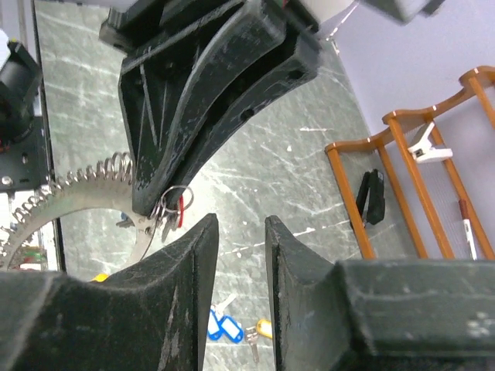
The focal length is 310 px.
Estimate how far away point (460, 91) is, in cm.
57.6
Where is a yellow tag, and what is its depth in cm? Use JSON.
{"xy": [264, 328], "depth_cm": 49.6}
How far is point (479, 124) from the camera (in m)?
0.583
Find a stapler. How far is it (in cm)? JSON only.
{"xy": [423, 152], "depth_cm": 55.4}
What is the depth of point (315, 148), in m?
0.694
